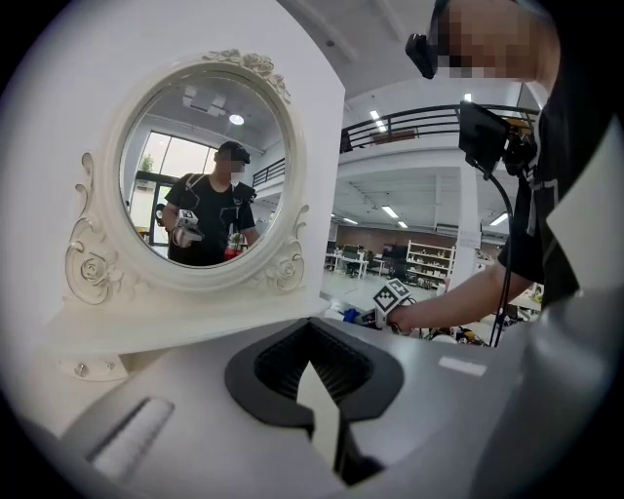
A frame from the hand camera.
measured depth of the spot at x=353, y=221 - 4.73m.
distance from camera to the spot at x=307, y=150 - 0.48m.
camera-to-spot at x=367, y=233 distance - 5.11m.
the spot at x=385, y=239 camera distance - 5.05m.
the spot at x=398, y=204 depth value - 3.92m.
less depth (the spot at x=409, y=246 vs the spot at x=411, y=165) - The spot at x=411, y=165.
